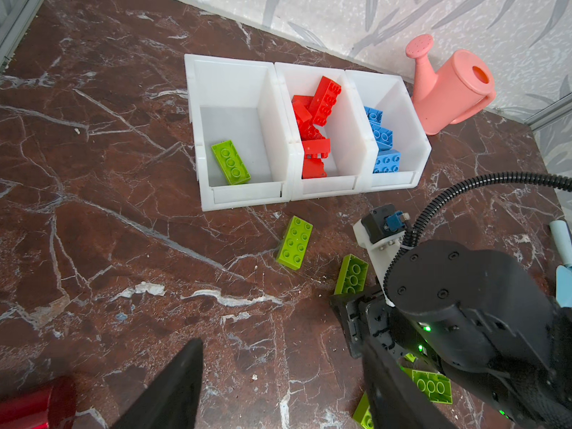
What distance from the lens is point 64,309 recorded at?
0.822ft

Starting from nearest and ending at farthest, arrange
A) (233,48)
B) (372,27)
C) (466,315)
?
1. (466,315)
2. (233,48)
3. (372,27)

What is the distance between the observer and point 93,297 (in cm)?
26.1

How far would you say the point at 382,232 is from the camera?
0.840 ft

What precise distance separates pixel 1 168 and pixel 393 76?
0.564 m

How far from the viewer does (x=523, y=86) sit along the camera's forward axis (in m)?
0.639

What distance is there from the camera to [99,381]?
0.242m

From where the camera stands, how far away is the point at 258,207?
35.6 cm

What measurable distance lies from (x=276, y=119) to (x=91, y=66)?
278mm

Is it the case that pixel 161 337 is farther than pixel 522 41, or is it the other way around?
pixel 522 41

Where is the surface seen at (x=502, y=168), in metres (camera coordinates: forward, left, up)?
(0.588, -0.518, 0.104)

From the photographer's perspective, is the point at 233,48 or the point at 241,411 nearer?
the point at 241,411

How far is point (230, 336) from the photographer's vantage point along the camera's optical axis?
291mm

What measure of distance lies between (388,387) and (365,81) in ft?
1.444

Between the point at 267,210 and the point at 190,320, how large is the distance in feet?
0.545

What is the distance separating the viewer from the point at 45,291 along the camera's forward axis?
0.250 m

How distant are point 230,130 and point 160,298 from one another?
0.796 ft

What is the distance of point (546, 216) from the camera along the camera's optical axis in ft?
1.907

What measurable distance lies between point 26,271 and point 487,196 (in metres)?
0.770

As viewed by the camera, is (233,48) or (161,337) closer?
(161,337)

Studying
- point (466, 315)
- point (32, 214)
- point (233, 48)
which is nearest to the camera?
point (466, 315)

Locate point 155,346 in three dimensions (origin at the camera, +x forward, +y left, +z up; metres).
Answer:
(0.265, 0.143, -0.136)

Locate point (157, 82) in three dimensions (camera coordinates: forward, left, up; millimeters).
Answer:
(369, 198, 190)
